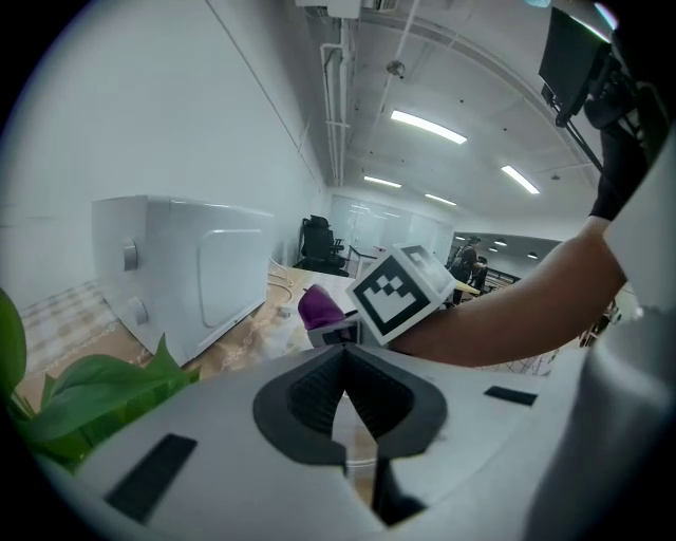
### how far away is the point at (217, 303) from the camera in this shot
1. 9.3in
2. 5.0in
1

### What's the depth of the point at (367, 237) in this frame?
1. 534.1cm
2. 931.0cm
1

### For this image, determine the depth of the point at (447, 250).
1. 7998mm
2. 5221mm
2

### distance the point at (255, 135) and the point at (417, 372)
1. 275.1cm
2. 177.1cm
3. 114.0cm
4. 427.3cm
2

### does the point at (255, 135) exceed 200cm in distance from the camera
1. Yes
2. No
2

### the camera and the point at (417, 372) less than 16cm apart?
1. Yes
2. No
1

